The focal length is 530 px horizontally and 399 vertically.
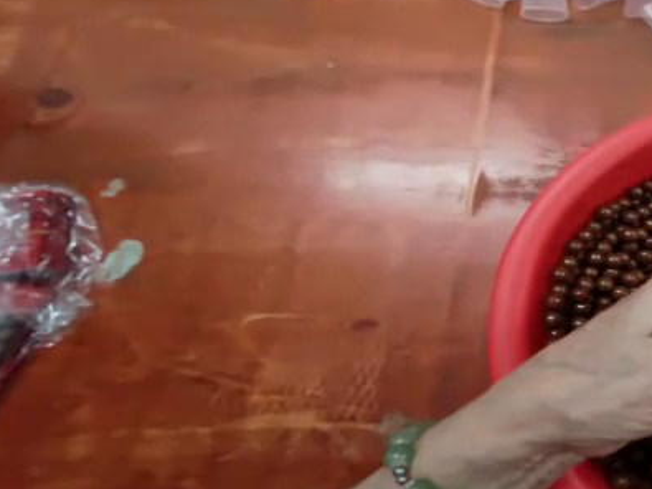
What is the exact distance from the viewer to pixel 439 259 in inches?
14.76

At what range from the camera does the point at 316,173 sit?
1.394 ft

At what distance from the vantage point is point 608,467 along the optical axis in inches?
8.99

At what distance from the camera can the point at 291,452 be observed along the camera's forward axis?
0.387m

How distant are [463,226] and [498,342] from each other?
0.154 m

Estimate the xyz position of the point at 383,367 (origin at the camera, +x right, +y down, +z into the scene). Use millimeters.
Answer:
(35, 103, 377)

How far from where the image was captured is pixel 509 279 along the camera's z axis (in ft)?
0.799

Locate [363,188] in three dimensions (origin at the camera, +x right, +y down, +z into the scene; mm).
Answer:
(22, -52, 409)

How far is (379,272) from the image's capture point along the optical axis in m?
0.390

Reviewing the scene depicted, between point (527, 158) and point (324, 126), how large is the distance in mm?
152

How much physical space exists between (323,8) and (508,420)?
43.8 cm

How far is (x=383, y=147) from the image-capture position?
0.412m

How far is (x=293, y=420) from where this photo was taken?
391 millimetres

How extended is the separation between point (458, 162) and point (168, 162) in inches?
7.82

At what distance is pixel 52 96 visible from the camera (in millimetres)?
514

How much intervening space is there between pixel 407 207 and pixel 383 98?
115 millimetres

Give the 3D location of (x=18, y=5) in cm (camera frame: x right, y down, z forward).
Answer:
(-21.5, -24.7, 54.4)
